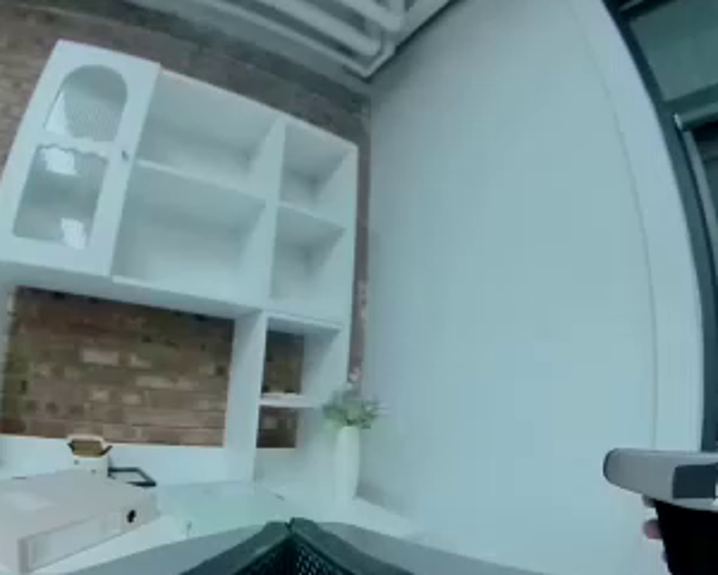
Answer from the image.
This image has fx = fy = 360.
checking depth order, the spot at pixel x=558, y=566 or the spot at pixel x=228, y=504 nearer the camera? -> spot at pixel x=228, y=504
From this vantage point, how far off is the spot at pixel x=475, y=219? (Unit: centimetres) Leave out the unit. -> 123.1
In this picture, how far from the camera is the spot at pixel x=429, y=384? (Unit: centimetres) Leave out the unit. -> 121.5
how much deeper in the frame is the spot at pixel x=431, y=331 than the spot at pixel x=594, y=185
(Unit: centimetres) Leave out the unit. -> 33.1
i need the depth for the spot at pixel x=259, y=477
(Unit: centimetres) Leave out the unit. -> 95.2
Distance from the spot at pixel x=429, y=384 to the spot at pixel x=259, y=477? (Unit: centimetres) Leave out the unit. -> 63.7
